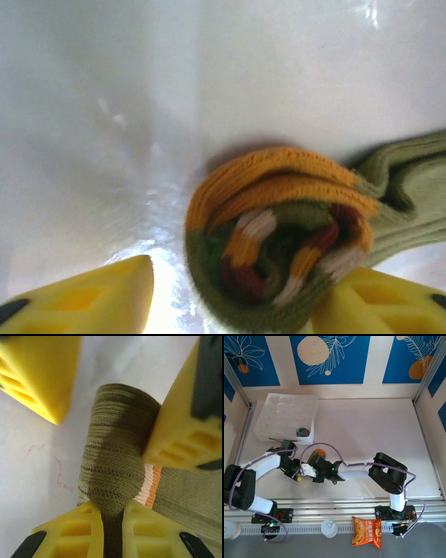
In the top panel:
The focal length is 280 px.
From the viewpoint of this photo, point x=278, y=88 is 65 mm away.
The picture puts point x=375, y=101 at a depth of 75 mm.
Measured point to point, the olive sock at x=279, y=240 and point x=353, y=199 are 24 mm apart.
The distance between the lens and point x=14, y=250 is 83 mm.
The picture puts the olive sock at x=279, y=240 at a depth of 76 mm.
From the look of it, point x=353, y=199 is 77 mm from the camera.
